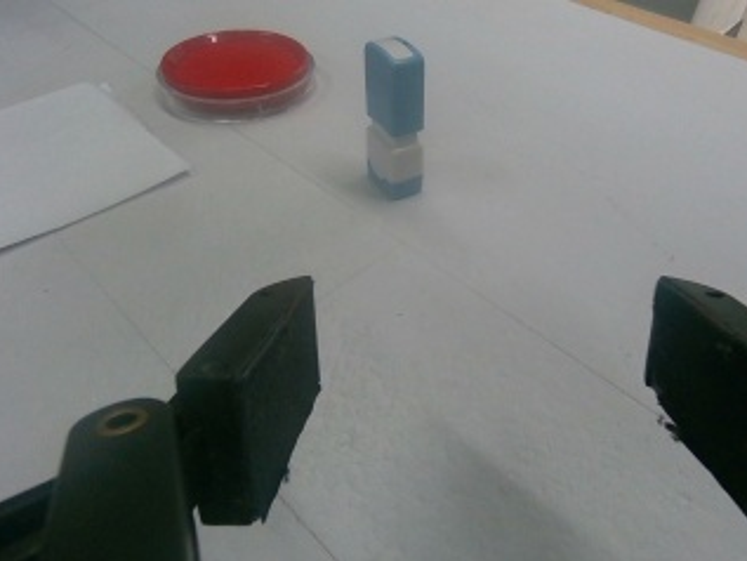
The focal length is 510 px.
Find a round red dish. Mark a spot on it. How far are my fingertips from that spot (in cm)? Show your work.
Where the fingertips would meet: pixel (477, 312), depth ≈ 11.2 cm
Round red dish: pixel (234, 71), depth ≈ 26.5 cm
Ahead = object depth − fingertip depth = 26.5 − 11.2 = 15.3 cm
Right of the fingertips ≈ -11.4 cm
Down from the fingertips ≈ -11.6 cm
Straight-line distance = √(ahead² + right² + down²) = √(15.3² + (-11.4)² + (-11.6)²) = 22.3 cm
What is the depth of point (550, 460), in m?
0.144
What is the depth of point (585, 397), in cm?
15.9
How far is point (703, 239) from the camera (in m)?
0.215
